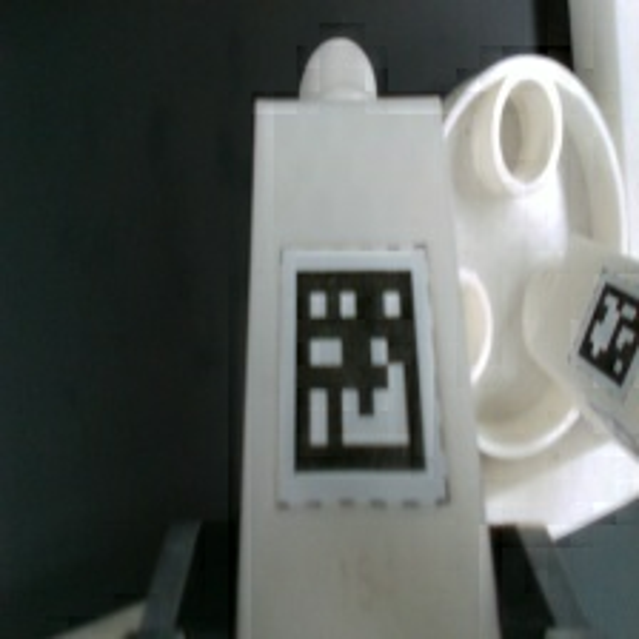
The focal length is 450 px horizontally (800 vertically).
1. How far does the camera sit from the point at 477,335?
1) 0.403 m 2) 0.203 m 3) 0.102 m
2
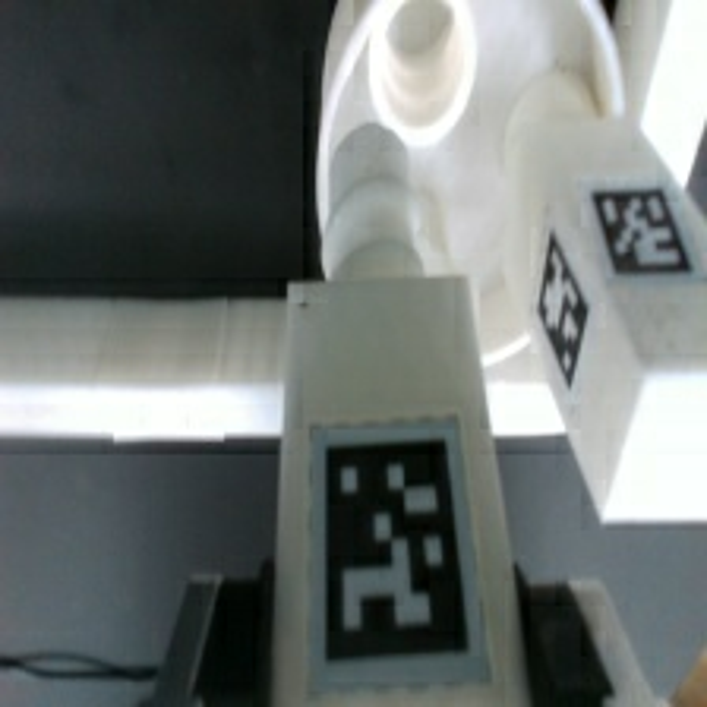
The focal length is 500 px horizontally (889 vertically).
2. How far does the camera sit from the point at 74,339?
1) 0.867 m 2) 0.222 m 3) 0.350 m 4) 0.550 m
2
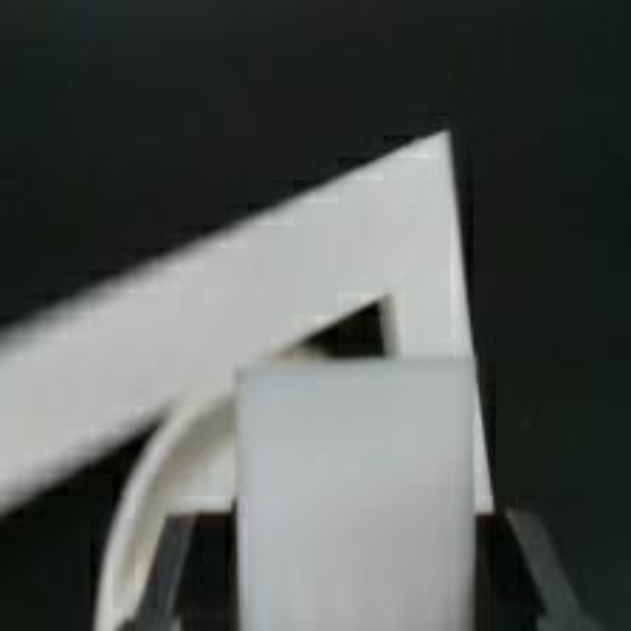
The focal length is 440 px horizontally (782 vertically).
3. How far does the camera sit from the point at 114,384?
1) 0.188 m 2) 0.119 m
2
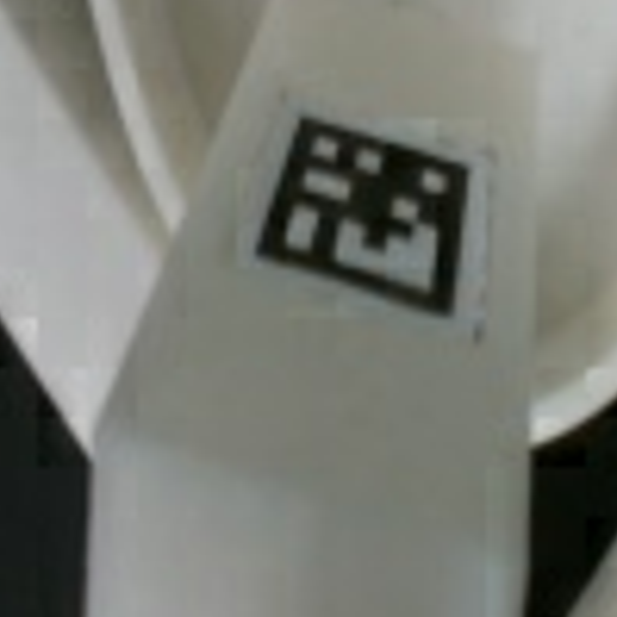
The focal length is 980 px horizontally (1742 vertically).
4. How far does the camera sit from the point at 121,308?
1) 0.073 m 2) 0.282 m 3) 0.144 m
3
